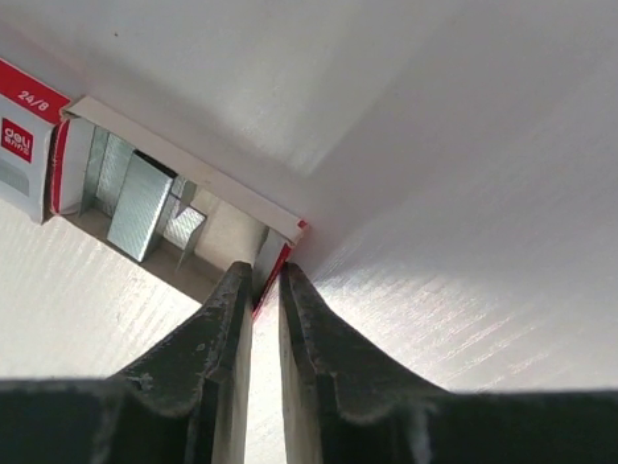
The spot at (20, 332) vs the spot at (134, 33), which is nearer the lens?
The spot at (134, 33) is in front.
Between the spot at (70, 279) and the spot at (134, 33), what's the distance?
About 4.0 inches.
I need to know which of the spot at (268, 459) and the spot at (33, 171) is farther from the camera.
That's the spot at (268, 459).
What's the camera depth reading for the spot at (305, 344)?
The spot at (305, 344) sits about 3.6 inches away.
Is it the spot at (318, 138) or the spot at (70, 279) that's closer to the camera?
The spot at (318, 138) sits closer.
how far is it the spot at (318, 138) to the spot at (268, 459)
Close to 5.3 inches.
